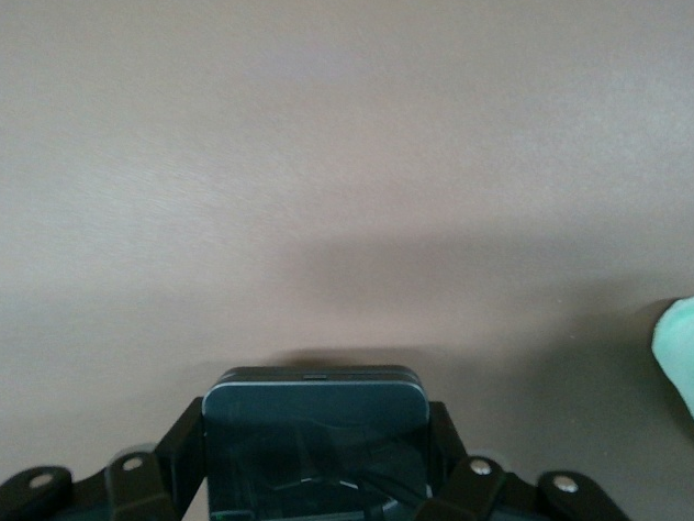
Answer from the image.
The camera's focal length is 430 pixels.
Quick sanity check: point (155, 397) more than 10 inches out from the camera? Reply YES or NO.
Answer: NO
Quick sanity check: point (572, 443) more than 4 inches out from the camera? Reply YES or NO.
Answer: YES
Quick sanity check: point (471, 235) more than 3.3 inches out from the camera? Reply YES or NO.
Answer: YES
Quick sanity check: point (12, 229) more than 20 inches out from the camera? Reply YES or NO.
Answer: NO
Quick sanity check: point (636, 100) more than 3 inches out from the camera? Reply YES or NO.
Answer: YES
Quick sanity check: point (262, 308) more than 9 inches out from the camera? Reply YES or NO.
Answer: NO
